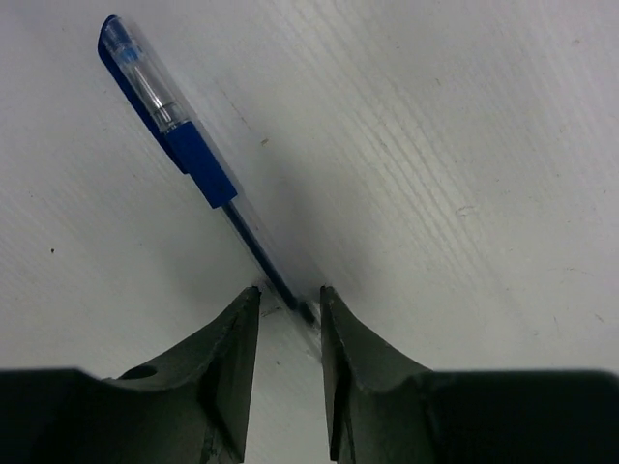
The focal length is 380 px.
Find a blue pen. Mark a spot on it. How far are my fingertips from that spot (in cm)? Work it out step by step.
Where the fingertips would meet: pixel (294, 297), depth: about 14.8 cm
Blue pen: pixel (133, 72), depth: about 11.9 cm
Forward = object depth - fingertip depth = 11.9 - 14.8 = -2.9 cm
Right of the fingertips: about -5.0 cm
Down from the fingertips: about -7.6 cm
Distance = sqrt(forward^2 + right^2 + down^2) = sqrt((-2.9)^2 + (-5.0)^2 + (-7.6)^2) = 9.5 cm
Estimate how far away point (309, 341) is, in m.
0.16
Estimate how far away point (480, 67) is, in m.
0.13
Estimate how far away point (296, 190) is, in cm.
13.7
